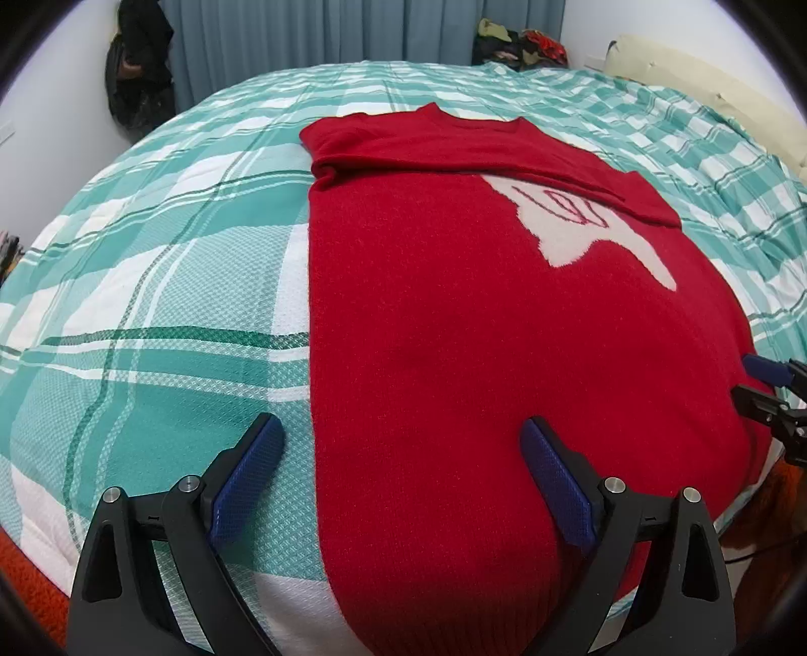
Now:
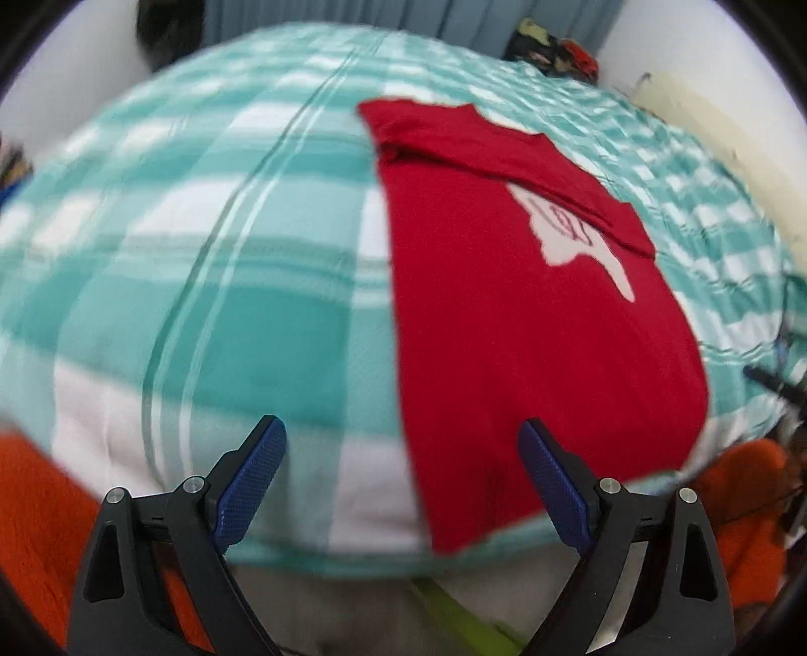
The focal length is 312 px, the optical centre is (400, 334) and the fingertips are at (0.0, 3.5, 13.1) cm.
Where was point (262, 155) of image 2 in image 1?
[194, 210]
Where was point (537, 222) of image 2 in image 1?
[529, 214]
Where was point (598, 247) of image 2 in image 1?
[615, 226]
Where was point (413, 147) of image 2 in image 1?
[357, 160]
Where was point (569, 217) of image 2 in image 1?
[571, 198]
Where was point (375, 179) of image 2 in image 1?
[307, 210]
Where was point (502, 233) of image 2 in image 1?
[483, 239]
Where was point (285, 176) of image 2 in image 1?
[206, 231]
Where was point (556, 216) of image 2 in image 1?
[554, 201]
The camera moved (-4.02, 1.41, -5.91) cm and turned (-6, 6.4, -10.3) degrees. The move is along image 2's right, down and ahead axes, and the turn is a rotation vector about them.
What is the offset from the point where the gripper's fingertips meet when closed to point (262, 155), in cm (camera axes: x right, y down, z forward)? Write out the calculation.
In image 1: (194, 210)
Lens distortion: too large to triangulate
Depth by eye ≈ 21.8 cm
Right of the camera ≈ -11.9 cm
Down from the camera ≈ -15.5 cm
From the fingertips = (right, down, depth) - fingertips = (-11.9, -15.5, 21.8) - (0.0, 3.5, 13.1) = (-11.9, -19.0, 8.7) cm
Between the fingers? no
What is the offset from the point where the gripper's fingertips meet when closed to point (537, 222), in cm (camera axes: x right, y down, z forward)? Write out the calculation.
In image 1: (529, 214)
Lens distortion: too large to triangulate
Depth by eye ≈ 23.0 cm
Right of the camera ≈ 11.4 cm
Down from the camera ≈ -9.3 cm
From the fingertips = (right, down, depth) - fingertips = (11.4, -9.3, 23.0) - (0.0, 3.5, 13.1) = (11.4, -12.8, 9.9) cm
Between the fingers? no
